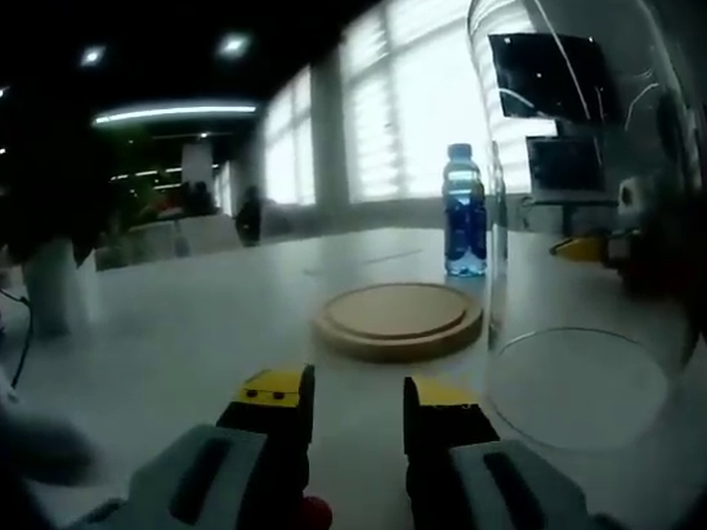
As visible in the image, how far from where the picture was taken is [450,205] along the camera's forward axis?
40.0cm

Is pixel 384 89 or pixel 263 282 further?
pixel 384 89

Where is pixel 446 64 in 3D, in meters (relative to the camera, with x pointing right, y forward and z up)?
(0.600, 1.377, 1.330)

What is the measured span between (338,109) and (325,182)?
75.7cm

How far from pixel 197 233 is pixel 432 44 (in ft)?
6.33

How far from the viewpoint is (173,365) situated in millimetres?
198

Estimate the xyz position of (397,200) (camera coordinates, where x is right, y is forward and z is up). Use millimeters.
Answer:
(330, 2010, 493)

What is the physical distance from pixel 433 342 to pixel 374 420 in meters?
0.09

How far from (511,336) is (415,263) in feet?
1.22

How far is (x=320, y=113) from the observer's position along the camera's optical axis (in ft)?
8.53

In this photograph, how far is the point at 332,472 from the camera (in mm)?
102

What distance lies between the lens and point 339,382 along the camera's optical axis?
0.18 meters

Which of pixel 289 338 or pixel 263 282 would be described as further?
pixel 263 282

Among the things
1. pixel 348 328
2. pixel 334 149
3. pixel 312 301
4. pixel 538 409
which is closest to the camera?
pixel 538 409

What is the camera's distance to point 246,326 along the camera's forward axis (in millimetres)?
296

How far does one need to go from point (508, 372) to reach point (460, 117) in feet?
5.58

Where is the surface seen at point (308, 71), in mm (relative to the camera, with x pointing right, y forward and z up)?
(-577, 2644, 2310)

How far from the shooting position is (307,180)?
2973mm

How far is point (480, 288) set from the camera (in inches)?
13.97

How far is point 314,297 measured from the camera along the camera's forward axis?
15.36 inches

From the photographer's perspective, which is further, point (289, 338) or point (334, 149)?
point (334, 149)

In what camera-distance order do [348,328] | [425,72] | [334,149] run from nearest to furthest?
1. [348,328]
2. [425,72]
3. [334,149]

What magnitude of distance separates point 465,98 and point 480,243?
1.46 meters
